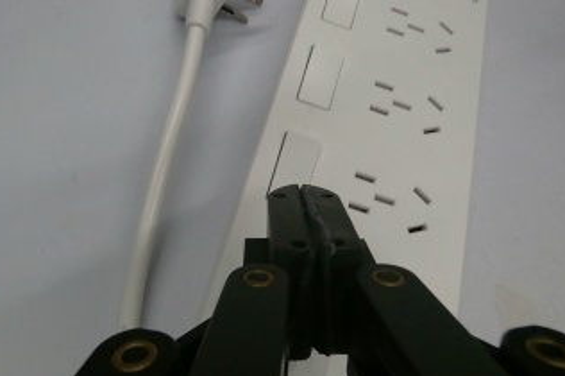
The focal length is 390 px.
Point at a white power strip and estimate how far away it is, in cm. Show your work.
Location: (369, 133)
Edge pixels: (257, 150), (471, 170)
Size in the image = √((471 − 257)² + (170 − 150)²) = 215 px
True size ≈ 8.5 cm
Depth = focal length × true size ÷ size in the image = 390 × 8.5 ÷ 215 = 15.4 cm
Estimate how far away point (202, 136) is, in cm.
16.8
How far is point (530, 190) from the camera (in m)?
0.187
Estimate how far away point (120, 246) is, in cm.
14.8
